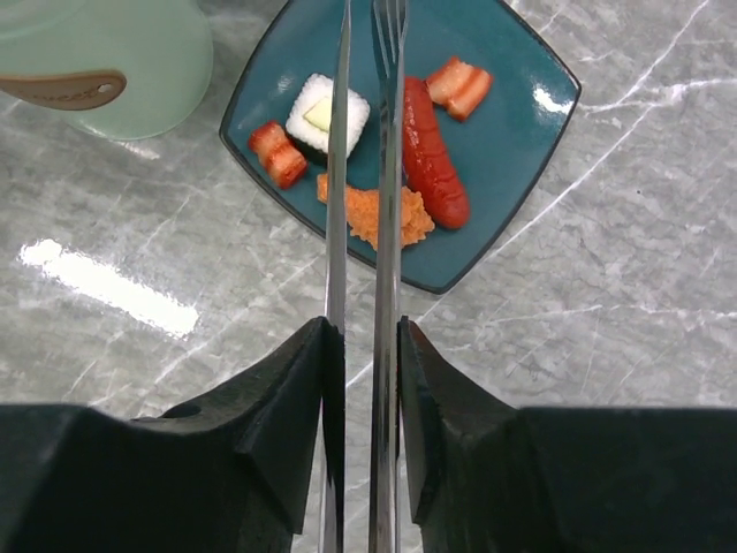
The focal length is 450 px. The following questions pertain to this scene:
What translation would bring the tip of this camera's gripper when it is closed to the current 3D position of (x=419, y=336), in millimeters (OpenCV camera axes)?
(17, -1, -23)

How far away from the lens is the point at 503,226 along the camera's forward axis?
296 millimetres

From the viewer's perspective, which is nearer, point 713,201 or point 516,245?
point 516,245

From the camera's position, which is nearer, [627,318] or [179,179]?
[179,179]

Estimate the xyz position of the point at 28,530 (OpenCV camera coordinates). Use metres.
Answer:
(-0.025, 0.018, 0.032)

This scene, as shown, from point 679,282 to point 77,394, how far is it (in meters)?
0.43

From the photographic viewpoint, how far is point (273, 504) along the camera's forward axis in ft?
0.28

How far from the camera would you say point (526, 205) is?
0.32 meters

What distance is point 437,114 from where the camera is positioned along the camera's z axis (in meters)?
0.29

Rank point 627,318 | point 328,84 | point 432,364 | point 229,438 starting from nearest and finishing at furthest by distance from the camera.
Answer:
point 229,438
point 432,364
point 328,84
point 627,318

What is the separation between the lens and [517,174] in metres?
0.30

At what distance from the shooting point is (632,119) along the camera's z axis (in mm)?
329

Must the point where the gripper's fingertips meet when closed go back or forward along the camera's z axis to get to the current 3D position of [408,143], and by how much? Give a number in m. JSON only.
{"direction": "forward", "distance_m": 0.114}

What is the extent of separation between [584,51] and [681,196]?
13.2 centimetres

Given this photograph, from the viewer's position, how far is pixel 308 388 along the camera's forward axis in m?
0.12

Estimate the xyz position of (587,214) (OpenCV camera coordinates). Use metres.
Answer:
(0.153, -0.043, 0.328)

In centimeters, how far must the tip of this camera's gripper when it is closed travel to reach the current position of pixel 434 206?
14.1

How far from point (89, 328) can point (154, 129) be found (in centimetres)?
12.6

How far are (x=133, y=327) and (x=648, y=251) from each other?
14.34 inches

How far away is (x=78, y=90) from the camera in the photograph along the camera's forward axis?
18.3 centimetres

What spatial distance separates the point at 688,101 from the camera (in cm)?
33.7

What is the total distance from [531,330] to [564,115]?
0.485 ft

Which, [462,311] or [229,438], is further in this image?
[462,311]

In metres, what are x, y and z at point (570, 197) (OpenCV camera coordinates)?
(0.139, -0.055, 0.324)

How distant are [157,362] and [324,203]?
144mm

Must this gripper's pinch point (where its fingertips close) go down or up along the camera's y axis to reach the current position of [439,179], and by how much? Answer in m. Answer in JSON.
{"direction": "up", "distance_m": 0.074}

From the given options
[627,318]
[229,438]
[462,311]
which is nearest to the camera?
[229,438]
